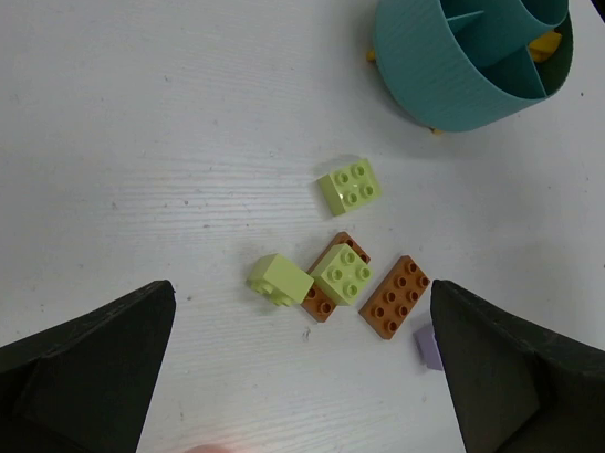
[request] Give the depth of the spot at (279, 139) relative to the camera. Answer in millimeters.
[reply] Around 326 millimeters.
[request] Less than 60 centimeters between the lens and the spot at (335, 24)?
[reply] yes
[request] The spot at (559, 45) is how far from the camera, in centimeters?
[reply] About 35.3 centimeters.
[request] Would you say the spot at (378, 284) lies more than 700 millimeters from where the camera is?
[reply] no
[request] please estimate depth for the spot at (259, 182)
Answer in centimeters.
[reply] Roughly 31.4 centimeters from the viewpoint.
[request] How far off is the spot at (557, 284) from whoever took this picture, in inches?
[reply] Its depth is about 17.3 inches.
